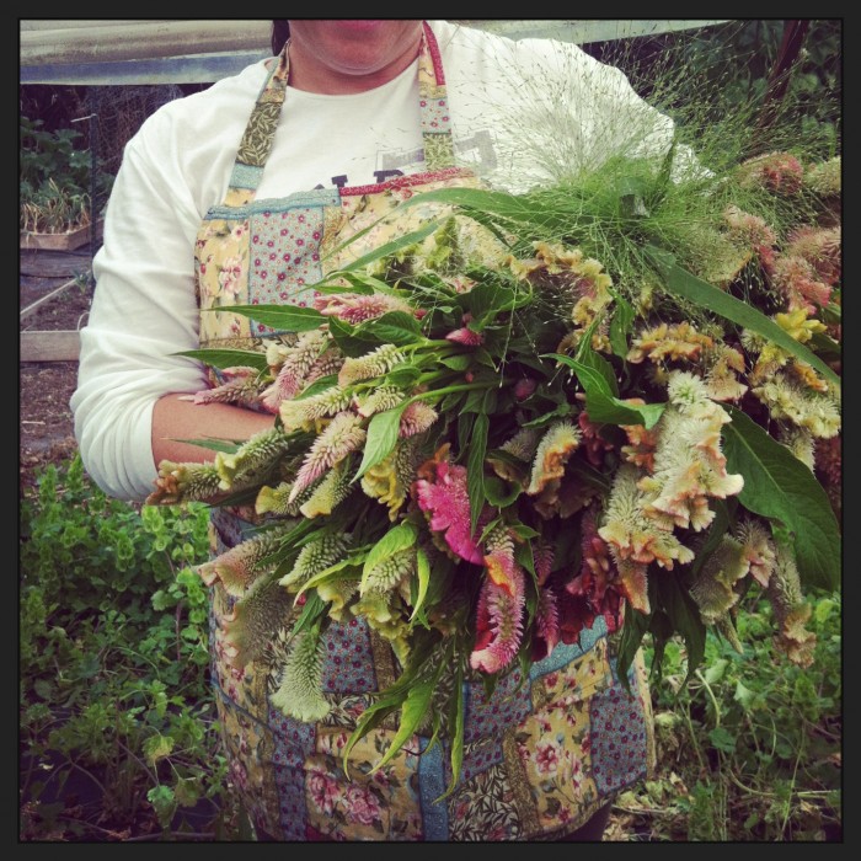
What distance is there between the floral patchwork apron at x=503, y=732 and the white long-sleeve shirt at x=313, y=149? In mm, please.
About 622 mm.
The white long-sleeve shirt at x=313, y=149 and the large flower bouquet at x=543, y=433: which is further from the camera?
The white long-sleeve shirt.
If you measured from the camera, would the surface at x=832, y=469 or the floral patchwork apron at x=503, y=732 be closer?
The surface at x=832, y=469.
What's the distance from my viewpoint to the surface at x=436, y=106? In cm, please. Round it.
About 146 cm.
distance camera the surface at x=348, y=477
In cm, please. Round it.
About 104 cm.
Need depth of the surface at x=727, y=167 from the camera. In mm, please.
About 1157 mm.
